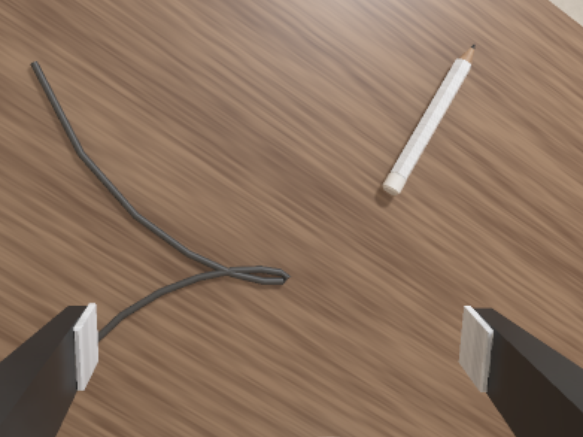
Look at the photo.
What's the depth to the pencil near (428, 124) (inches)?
From the lens, the pencil near (428, 124) is about 10.5 inches away.
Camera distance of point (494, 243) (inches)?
From the viewpoint of this photo, point (494, 243) is 11.2 inches away.
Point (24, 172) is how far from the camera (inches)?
Relative to the camera, point (24, 172) sits at a depth of 8.9 inches.
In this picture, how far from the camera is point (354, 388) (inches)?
Point (354, 388) sits 10.4 inches from the camera.
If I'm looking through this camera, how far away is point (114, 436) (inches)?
The range from the camera to point (114, 436) is 9.3 inches.
